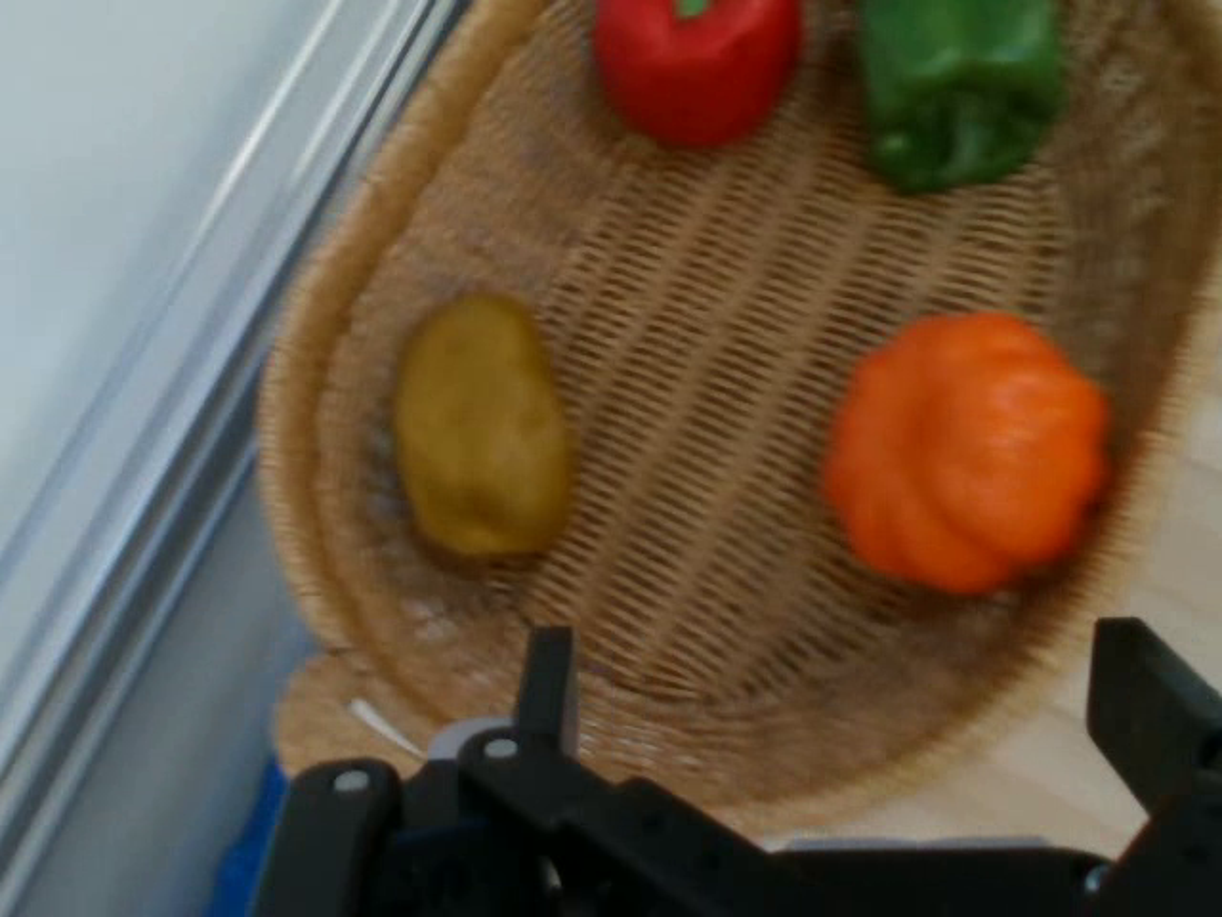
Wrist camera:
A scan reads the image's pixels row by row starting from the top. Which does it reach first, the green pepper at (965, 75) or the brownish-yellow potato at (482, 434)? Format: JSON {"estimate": "the green pepper"}
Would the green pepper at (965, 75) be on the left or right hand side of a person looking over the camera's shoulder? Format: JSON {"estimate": "right"}
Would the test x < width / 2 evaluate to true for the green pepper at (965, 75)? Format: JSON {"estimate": "no"}
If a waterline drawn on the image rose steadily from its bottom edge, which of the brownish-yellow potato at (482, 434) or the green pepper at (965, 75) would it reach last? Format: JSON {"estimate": "the green pepper"}
